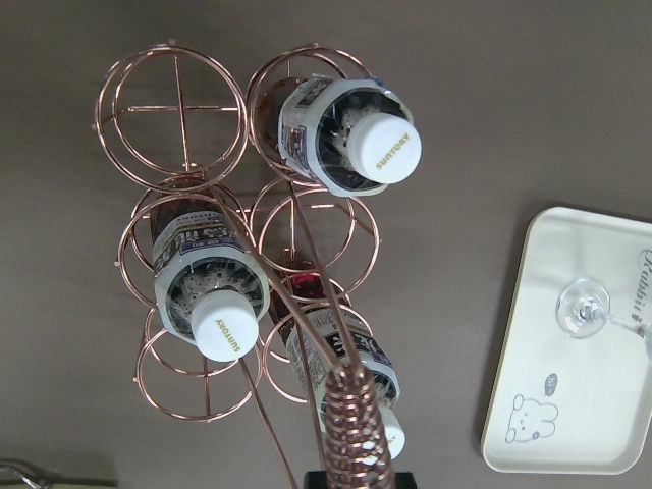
Q1. Is point x=220, y=210 nearer to the point the photo was taken from than point x=338, y=396?
A1. No

Q2. Give me the range from the camera to point x=103, y=21.
A2. 399 mm

Q3. Which of point x=26, y=30 and point x=551, y=24 is at the greater distance from the camera?
A3. Point x=551, y=24

Q4. Which sits further from the lens, point x=272, y=100 or point x=339, y=117?
A4. Point x=272, y=100

Q5. What distance is there between point x=272, y=100 and point x=338, y=396?
A5. 279 mm

